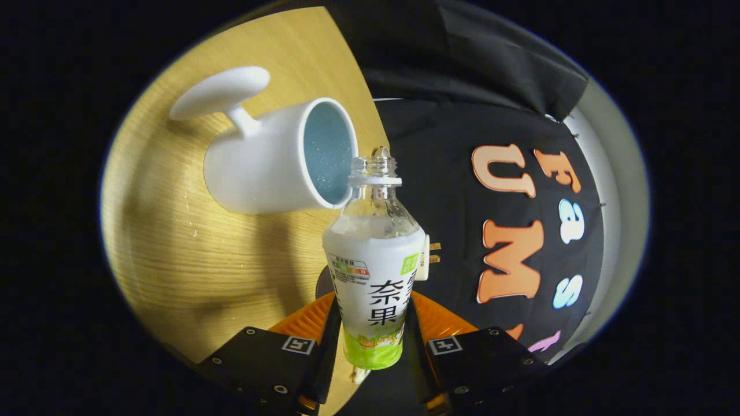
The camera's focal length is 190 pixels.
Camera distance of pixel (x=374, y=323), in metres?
Approx. 0.100 m
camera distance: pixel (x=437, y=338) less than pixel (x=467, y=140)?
Yep
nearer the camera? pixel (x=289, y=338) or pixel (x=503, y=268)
Pixel (x=289, y=338)
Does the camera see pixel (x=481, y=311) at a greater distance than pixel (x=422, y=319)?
Yep
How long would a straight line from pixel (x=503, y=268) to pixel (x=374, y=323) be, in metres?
Approx. 0.626 m
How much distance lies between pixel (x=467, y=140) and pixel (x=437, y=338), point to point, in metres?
Approx. 0.874 m
